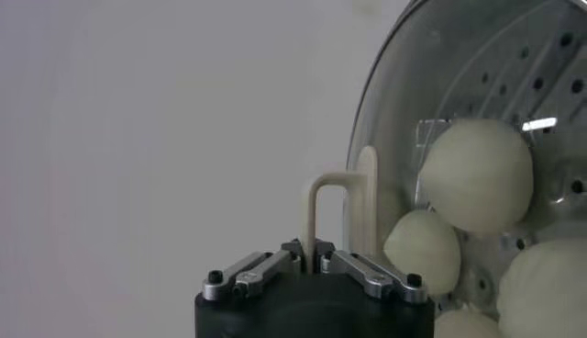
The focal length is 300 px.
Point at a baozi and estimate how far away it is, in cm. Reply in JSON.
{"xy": [477, 174], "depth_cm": 18.0}
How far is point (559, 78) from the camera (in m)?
0.168
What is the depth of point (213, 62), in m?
0.511
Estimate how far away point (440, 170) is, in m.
0.197
